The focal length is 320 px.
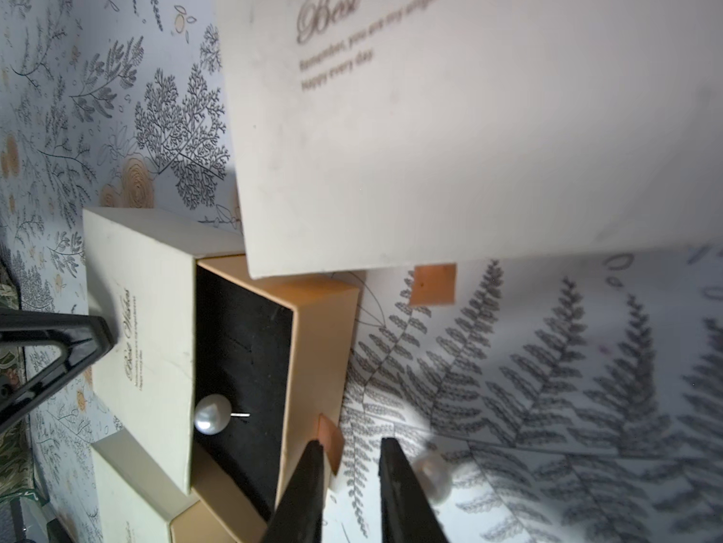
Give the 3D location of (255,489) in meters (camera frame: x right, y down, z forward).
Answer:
(-0.040, 0.076, 0.119)

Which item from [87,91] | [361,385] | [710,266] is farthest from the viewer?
[87,91]

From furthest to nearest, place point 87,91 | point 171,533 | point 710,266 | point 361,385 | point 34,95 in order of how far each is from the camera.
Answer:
point 34,95
point 87,91
point 171,533
point 361,385
point 710,266

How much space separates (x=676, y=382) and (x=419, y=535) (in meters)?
0.062

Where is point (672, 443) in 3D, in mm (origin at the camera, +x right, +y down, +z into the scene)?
(67, 35, 73)

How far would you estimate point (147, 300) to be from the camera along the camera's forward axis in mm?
122

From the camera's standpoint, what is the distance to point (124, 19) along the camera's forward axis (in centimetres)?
17.0

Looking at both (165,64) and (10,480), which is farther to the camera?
(10,480)

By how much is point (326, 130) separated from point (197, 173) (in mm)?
112

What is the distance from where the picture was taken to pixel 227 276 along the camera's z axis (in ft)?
0.315

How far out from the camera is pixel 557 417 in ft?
0.275

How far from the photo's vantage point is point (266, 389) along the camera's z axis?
110 millimetres

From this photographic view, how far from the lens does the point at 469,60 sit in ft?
0.175

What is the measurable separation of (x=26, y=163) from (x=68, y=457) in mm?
291

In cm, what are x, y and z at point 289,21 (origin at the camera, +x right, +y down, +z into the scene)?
(-1.6, -5.0, 6.9)

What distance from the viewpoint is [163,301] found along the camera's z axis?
0.378 feet

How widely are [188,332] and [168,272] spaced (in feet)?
0.070

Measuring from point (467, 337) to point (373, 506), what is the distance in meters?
0.073

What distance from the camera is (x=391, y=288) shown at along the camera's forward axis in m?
0.103

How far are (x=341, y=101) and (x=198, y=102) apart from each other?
0.114 meters

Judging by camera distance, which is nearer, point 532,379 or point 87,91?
point 532,379

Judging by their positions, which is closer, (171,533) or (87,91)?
(171,533)

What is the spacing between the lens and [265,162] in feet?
0.256
